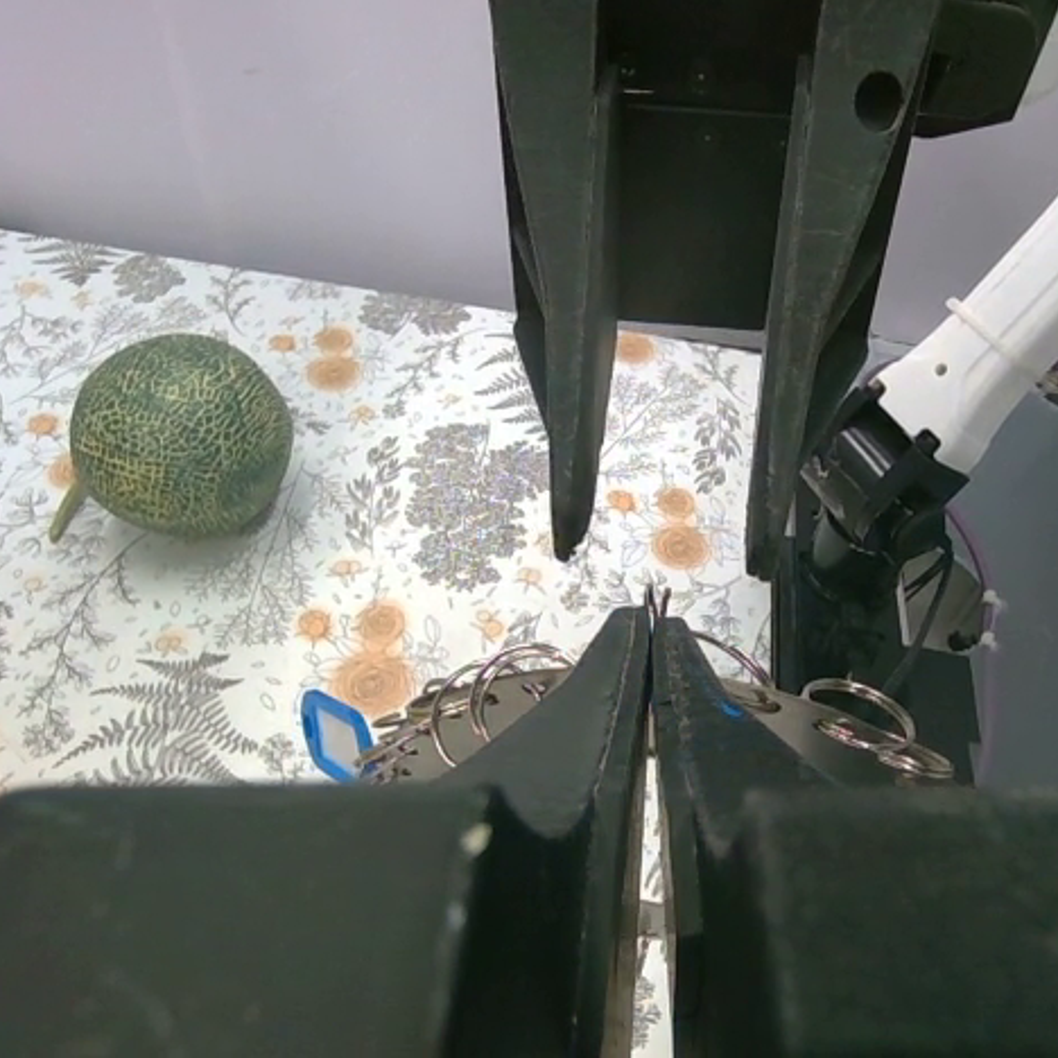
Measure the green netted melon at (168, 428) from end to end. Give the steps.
True size ≈ 11.4 cm
Endpoints: (166, 335), (172, 534)
Apparent size = √((172 - 166)² + (534 - 335)²) = 199 px
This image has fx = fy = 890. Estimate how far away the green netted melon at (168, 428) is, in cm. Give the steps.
Depth = focal length × true size / apparent size = 890 × 11.4 / 199 = 51.0 cm
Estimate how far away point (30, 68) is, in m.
0.682
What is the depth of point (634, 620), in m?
0.137
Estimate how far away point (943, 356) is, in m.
0.482
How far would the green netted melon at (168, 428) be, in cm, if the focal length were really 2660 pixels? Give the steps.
Depth = focal length × true size / apparent size = 2660 × 11.4 / 199 = 152.4 cm
